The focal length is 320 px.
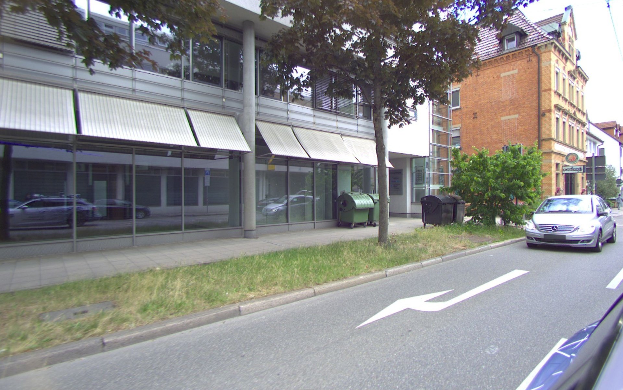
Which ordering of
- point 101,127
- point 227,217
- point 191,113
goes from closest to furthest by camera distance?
point 101,127 → point 191,113 → point 227,217

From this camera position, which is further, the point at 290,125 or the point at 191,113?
the point at 290,125

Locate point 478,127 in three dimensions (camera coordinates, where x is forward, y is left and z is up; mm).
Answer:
(25144, -13356, 4746)

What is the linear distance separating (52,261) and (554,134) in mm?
26873

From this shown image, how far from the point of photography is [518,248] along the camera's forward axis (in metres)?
9.39

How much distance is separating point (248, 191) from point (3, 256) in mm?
6169

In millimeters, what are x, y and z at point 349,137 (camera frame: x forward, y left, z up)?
(14421, -1902, 2306)

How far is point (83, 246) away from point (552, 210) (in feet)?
44.5

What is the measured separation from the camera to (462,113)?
2613cm

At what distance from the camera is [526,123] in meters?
22.7

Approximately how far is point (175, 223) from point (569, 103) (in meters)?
28.2

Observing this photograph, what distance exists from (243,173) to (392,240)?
5348mm

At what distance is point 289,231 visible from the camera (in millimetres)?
12018

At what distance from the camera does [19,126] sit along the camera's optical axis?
21.7ft

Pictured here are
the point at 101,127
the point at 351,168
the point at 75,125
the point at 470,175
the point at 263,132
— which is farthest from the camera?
the point at 351,168

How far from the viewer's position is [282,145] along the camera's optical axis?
1112cm

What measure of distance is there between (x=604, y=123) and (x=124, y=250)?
216 ft

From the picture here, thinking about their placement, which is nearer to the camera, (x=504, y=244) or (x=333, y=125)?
(x=504, y=244)

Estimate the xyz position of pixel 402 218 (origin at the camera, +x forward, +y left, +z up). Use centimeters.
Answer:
(1838, -543, -149)

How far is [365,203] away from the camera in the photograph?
13.7 m

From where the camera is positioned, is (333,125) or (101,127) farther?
(333,125)

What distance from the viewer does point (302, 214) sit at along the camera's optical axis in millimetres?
13499

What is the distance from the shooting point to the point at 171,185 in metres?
17.0
